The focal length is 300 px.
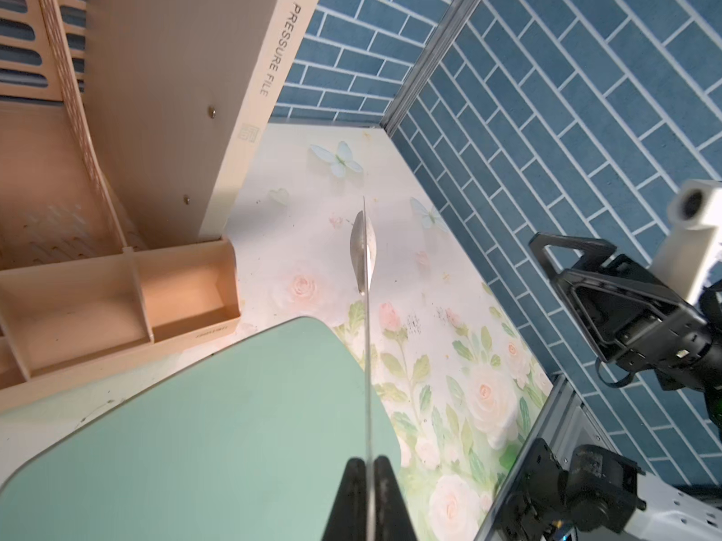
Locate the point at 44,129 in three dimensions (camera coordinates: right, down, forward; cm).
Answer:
(-35.8, -15.0, 36.6)

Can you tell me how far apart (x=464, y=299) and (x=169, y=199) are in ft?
1.730

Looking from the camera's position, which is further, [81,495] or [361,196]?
[361,196]

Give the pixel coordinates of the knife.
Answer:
(368, 375)

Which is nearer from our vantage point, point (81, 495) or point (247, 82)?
point (247, 82)

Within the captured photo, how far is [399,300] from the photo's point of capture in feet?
1.721

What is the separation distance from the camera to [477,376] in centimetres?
53.8

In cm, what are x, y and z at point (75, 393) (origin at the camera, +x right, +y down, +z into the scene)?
(-25.4, 10.2, 27.1)

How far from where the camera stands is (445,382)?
0.493 m

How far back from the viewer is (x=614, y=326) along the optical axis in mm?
232

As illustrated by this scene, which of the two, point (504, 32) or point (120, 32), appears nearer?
point (120, 32)

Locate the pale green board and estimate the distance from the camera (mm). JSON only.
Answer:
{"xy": [202, 434], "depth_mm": 299}

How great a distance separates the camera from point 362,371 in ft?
1.379

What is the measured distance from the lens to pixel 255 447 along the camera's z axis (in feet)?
1.034

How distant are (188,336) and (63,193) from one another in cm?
21.1

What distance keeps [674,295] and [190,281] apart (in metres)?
0.426

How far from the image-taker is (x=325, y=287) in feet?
1.505

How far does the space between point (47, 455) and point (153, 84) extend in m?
0.297

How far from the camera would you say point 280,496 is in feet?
1.001
